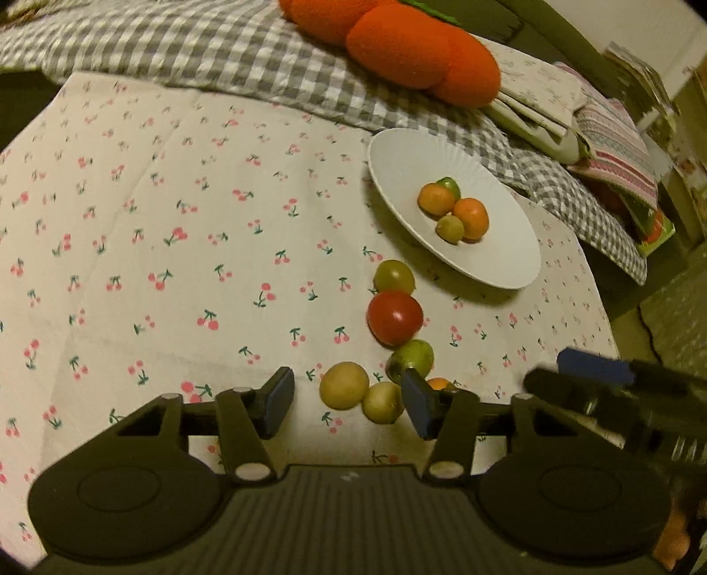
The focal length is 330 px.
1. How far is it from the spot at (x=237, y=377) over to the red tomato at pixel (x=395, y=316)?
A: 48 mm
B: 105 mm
B
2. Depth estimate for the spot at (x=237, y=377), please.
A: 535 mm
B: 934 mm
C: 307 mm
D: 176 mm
D
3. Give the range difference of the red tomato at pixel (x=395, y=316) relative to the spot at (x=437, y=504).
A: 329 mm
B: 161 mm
B
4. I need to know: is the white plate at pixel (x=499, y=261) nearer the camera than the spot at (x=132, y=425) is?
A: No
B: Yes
A
